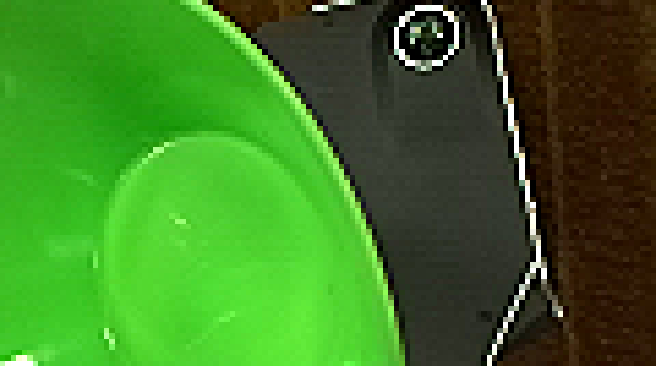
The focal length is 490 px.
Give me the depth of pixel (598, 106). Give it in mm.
approximately 648mm

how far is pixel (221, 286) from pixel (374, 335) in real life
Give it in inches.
approximately 2.5in

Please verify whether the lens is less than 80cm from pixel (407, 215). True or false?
true

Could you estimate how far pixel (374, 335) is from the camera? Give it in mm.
approximately 118mm

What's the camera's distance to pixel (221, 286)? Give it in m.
approximately 0.162m

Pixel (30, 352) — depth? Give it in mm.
approximately 162mm

